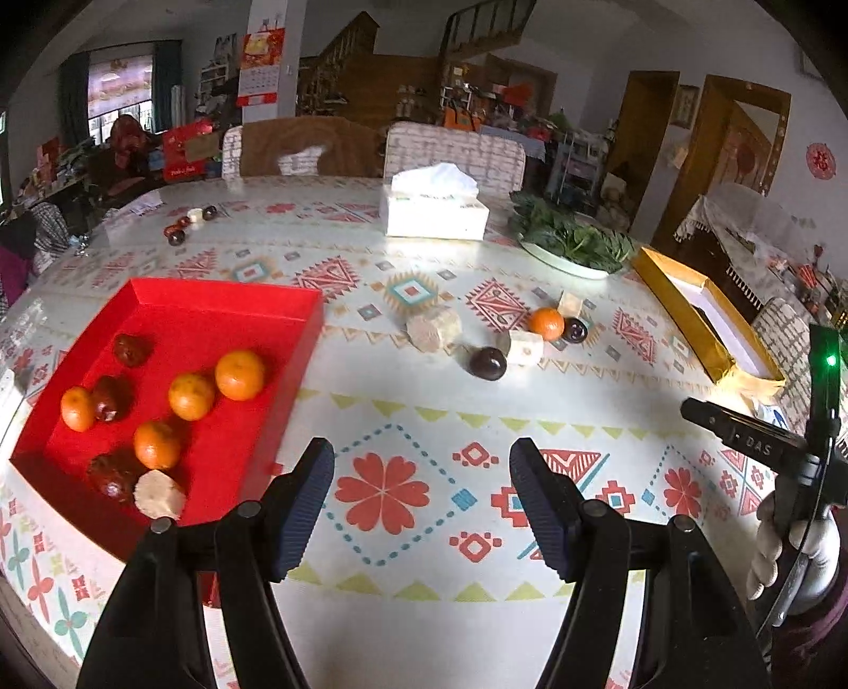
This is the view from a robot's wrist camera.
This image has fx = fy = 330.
Test: the dark round fruit at (487,364) width greater than 0.053 m? Answer yes or no.
No.
Looking at this photo, is the orange at (239,371) or the dark round fruit at (487,364) farther from where the picture was taken?
The dark round fruit.
Estimate the real-world distance between the orange at (239,371) and the dark round fruit at (487,364).
Roughly 0.176 m.
